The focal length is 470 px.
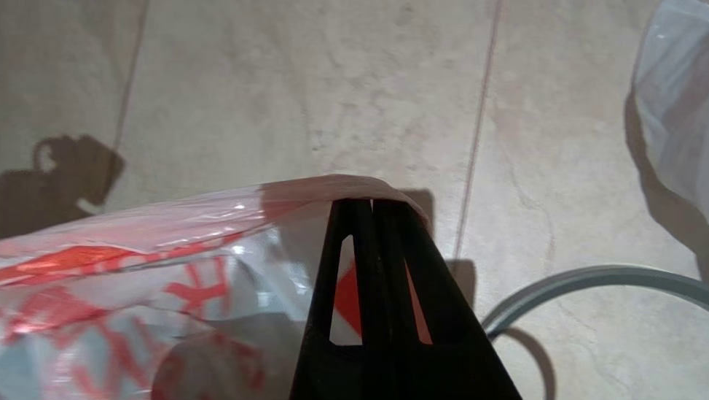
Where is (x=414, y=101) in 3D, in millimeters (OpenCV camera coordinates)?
(46, -78, 379)

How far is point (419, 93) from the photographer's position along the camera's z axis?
380 millimetres

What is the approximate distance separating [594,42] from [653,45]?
0.126ft

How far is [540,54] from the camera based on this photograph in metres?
0.372

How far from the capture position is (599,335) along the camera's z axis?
13.30 inches

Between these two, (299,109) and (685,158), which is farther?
(299,109)

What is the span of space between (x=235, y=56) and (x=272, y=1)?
56 mm

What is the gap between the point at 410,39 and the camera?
15.20 inches

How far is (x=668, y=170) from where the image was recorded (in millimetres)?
311

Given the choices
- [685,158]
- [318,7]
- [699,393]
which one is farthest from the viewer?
[318,7]

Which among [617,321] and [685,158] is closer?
[685,158]

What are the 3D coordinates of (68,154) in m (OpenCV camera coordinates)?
(-0.258, -0.041, 0.413)

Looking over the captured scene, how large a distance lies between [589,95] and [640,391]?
21.6 centimetres

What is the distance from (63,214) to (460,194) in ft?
1.127

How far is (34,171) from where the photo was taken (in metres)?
0.416

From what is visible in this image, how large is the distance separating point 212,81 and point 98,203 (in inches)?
5.78

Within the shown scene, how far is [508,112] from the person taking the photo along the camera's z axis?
0.369 m

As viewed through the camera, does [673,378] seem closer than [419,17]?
Yes

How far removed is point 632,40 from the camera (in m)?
0.364

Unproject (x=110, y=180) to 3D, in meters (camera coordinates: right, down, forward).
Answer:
(-0.215, -0.017, 0.405)

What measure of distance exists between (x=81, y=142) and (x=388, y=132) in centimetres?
27.4

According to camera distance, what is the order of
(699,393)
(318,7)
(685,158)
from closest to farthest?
(685,158) → (699,393) → (318,7)

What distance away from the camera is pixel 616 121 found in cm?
35.7
